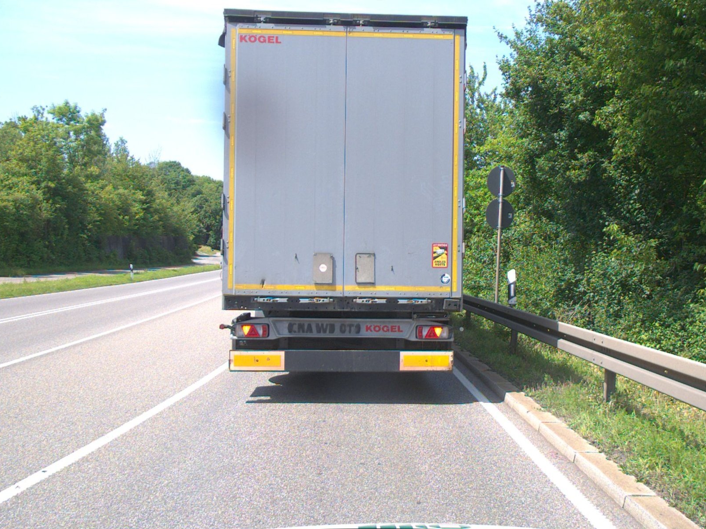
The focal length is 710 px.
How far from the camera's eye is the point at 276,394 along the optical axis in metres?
7.90

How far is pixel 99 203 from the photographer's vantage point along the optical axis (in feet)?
191

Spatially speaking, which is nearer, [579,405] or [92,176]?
[579,405]

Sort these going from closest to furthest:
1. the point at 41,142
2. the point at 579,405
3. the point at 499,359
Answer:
1. the point at 579,405
2. the point at 499,359
3. the point at 41,142

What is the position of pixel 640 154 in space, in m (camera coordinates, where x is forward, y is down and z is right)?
(13.45, -2.00, 5.50)

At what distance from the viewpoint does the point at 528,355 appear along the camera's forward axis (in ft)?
34.9

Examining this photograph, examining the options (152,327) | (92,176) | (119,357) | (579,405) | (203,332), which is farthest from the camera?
(92,176)

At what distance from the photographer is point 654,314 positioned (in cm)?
1141

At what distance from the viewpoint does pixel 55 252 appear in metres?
53.9

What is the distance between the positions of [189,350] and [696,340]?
7.75m

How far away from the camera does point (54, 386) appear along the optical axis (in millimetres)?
8564

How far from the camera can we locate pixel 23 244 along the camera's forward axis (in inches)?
1927

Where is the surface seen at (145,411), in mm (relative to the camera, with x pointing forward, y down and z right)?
(7153, 1391, -2054)

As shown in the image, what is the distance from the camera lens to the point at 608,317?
40.7 ft

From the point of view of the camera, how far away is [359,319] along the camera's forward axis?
38.4ft

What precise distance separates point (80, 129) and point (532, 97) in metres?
57.0

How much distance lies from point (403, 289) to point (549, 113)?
27.8 feet

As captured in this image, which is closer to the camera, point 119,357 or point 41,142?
point 119,357

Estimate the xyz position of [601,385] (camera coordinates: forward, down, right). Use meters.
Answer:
(7.36, 1.20, 2.59)

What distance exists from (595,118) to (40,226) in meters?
45.6

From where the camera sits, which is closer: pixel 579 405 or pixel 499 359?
pixel 579 405

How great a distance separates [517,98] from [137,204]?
64004 millimetres

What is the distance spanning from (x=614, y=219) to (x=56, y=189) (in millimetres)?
48016
